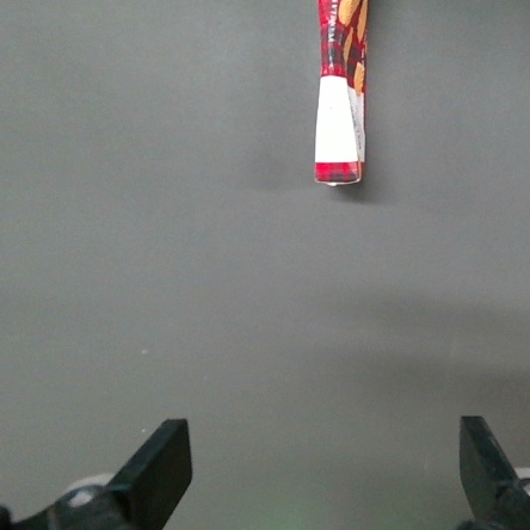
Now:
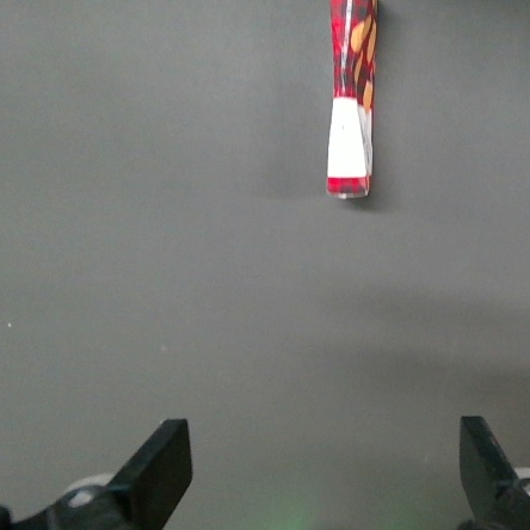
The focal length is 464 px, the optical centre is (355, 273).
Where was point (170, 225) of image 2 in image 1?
[149, 218]
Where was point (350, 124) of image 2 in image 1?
[339, 105]
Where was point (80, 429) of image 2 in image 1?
[57, 438]
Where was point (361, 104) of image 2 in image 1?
[351, 85]
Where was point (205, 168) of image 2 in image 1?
[186, 158]
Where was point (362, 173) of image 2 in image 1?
[353, 158]
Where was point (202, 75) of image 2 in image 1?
[181, 58]
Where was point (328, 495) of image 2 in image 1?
[322, 506]
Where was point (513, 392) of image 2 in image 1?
[518, 394]
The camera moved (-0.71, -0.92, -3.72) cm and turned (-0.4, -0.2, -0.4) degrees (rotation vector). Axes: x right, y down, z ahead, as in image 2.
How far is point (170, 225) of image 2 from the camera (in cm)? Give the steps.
Same point in image 1: (149, 218)
Lens distortion: small
With the camera's turn undone = (149, 218) rotated by (0.4, 0.2, 0.4) degrees = (151, 213)
Shift in x = 151 − 170 = -19 px
Pixels from centre = 151 − 355 = -204 px
Depth = (focal length × move right − pixels from centre × move ahead) / shift = (464 × (-0.71) − (-204) × (-3.72)) / (-19) = (-329.44 − 758.88) / (-19) = -1088.32 / (-19) = 57.3 cm
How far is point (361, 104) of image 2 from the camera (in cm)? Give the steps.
Same point in image 1: (351, 85)
Lens distortion: small
With the camera's turn undone = (351, 85) rotated by (0.4, 0.2, 0.4) degrees = (354, 81)
Shift in y = 81 − 104 = -23 px
Pixels from centre = 81 − 273 = -192 px
Depth = (focal length × move down − pixels from centre × move ahead) / shift = (464 × (-0.92) − (-192) × (-3.72)) / (-23) = (-426.88 − 714.24) / (-23) = -1141.12 / (-23) = 49.6 cm
